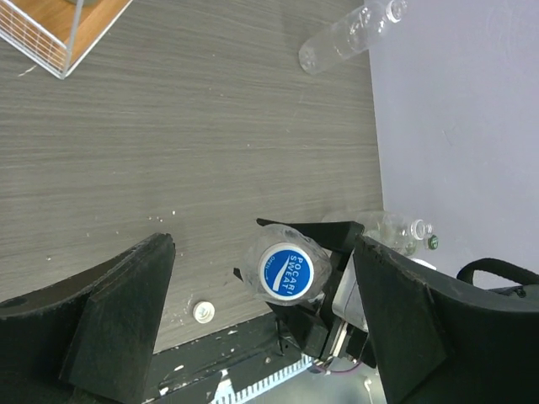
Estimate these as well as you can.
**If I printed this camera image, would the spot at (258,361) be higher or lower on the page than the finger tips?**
Lower.

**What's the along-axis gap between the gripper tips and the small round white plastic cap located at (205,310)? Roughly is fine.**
4 in.

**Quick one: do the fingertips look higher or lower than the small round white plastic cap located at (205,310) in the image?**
Higher.

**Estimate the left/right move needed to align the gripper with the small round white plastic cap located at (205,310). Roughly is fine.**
Left 4 in.

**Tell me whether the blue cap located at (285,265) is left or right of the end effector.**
Right.

